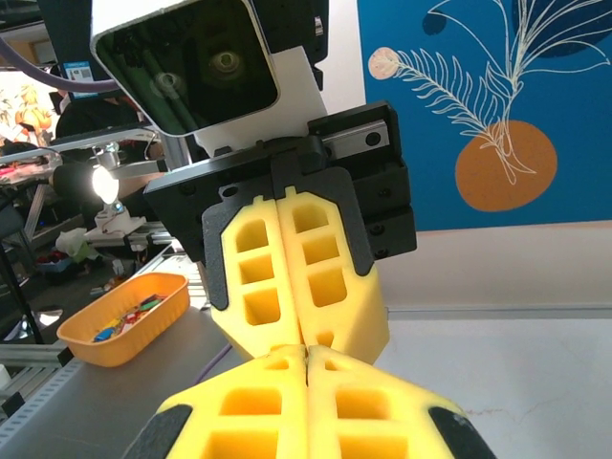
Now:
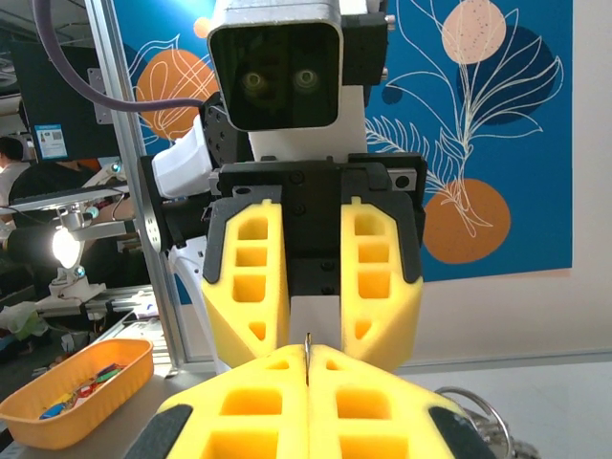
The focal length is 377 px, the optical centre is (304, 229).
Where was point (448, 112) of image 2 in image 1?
[497, 43]
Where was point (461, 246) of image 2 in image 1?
[498, 193]
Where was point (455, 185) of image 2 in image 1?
[498, 127]
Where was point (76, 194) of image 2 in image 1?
[109, 134]
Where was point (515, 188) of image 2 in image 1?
[567, 132]
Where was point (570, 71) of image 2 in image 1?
out of view
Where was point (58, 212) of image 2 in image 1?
[94, 151]
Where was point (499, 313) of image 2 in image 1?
[532, 263]
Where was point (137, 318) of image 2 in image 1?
[175, 252]
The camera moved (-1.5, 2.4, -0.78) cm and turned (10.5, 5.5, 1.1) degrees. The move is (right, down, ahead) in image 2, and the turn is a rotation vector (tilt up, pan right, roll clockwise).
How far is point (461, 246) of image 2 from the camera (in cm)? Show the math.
Match in image 1: (498, 193)
Lens distortion: small
Without the rotation = (498, 193) rotated by (-10.5, -5.5, -1.1) degrees = (454, 259)
Disparity in y = 259 − 246 = 13 px
Pixels from centre = 259 − 229 = 30 px
Depth = (focal length × move down − pixels from centre × move ahead) ÷ disparity = (377 × 2.4 − 30 × (-0.78)) ÷ 13 = (904.8 − (-23.4)) ÷ 13 = 928.2 ÷ 13 = 71.4 cm
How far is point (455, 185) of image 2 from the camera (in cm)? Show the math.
Match in image 1: (498, 127)
Lens distortion: small
Without the rotation = (498, 127) rotated by (-10.5, -5.5, -1.1) degrees = (448, 198)
Disparity in y = 198 − 185 = 13 px
Pixels from centre = 198 − 229 = -31 px
Depth = (focal length × move down − pixels from centre × move ahead) ÷ disparity = (377 × 2.4 − (-31) × (-0.78)) ÷ 13 = (904.8 − 24.18) ÷ 13 = 880.62 ÷ 13 = 67.7 cm
